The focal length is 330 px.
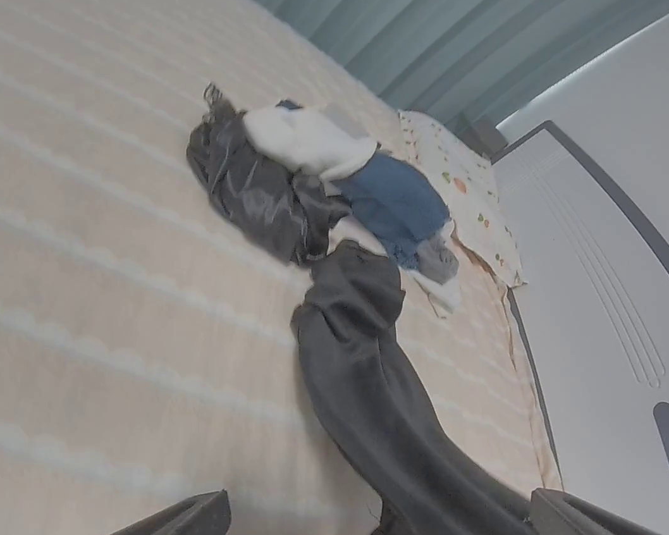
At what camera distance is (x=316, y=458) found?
0.259m

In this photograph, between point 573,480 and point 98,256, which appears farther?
point 573,480

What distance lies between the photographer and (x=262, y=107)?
566mm

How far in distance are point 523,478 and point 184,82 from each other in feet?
2.837

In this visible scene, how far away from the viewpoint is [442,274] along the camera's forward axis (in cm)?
55.9

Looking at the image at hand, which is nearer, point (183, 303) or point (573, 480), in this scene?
point (183, 303)

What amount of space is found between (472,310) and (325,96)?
63.1 cm

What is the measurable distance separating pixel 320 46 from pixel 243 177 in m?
1.350

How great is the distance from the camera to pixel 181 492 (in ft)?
0.597

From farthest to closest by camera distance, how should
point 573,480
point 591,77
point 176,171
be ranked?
point 591,77 → point 573,480 → point 176,171

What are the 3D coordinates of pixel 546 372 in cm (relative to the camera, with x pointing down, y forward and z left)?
(23.4, 65.1, -50.0)

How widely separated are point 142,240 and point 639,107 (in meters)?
1.440

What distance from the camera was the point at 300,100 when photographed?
2.274 feet

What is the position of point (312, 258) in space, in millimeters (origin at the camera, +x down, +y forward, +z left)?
(-10, 391, 26)

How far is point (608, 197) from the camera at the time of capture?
2.484ft

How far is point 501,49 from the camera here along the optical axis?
1.294 meters

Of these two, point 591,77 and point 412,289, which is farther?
point 591,77

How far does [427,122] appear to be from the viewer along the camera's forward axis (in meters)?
1.128

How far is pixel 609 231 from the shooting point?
2.312ft

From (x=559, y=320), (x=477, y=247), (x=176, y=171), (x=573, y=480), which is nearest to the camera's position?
(x=176, y=171)

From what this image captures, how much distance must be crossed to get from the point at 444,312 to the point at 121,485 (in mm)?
510

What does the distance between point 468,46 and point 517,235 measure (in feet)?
3.206

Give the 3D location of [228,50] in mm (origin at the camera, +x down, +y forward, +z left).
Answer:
(-451, 628, 223)
